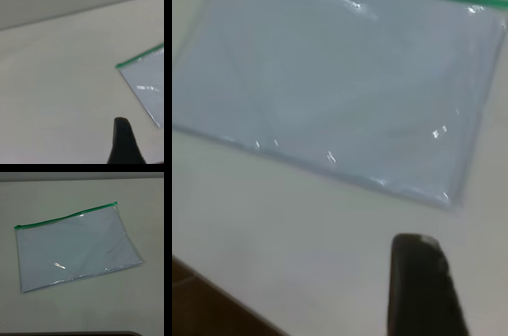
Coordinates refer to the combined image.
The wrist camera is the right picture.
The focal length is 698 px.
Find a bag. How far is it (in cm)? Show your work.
Location: (333, 79)
Edges: (195, 21), (483, 106)
Apparent size = √((483 − 195)² + (106 − 21)²) = 300 px
Actual size ≈ 30.6 cm
Depth = focal length × actual size / apparent size = 698 × 30.6 / 300 = 71.2 cm
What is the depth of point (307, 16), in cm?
73.4
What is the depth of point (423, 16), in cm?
72.0
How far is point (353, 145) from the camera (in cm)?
65.0
